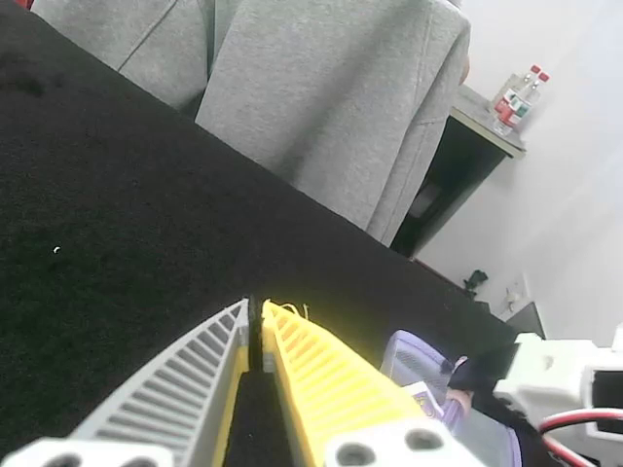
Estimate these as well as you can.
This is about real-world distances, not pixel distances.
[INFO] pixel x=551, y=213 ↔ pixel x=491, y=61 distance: 582 mm.
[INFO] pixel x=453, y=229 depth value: 1422 mm.
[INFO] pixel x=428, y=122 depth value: 600 mm.
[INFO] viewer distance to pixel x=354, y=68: 566 mm.
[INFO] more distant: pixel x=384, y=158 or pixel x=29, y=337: Pixel x=384, y=158.
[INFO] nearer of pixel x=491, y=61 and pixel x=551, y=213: Pixel x=551, y=213.
